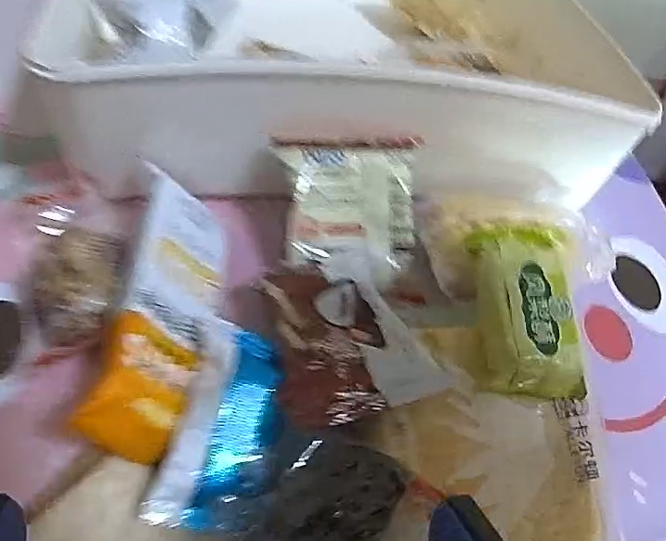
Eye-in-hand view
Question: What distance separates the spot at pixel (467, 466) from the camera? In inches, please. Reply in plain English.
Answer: The distance between the lens and the spot at pixel (467, 466) is 7.7 inches.

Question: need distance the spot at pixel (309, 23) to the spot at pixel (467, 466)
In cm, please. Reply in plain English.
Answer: The spot at pixel (309, 23) and the spot at pixel (467, 466) sit about 33.5 centimeters from each other.

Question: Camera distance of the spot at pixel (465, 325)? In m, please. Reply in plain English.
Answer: The z-distance from the camera to the spot at pixel (465, 325) is 0.233 meters.

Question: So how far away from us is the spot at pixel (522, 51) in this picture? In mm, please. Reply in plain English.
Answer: The depth of the spot at pixel (522, 51) is 394 millimeters.

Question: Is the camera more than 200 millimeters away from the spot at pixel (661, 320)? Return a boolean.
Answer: true

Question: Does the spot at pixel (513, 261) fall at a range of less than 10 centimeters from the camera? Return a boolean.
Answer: false

